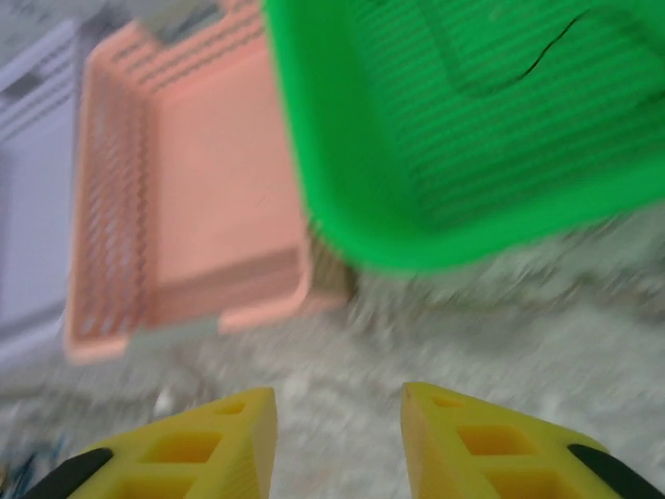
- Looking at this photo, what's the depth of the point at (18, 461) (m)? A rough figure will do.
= 0.41
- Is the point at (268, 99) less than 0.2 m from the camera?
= nope
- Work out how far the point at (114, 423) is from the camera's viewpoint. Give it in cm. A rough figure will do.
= 37
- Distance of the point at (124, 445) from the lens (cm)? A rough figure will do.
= 7
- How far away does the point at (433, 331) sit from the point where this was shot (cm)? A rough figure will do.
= 27
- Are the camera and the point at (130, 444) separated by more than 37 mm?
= yep
